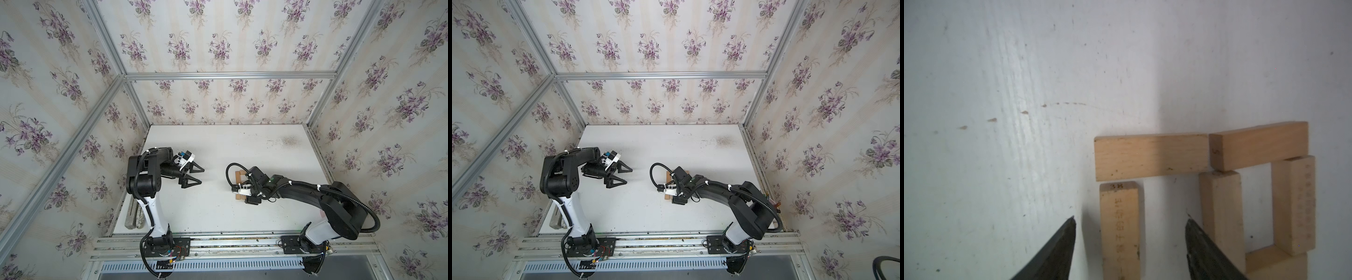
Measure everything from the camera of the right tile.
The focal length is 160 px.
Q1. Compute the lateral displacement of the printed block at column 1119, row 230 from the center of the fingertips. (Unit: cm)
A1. left: 0.6 cm

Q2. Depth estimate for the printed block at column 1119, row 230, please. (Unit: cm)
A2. 10.1 cm

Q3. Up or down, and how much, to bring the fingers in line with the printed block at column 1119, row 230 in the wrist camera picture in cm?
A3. down: 0.6 cm

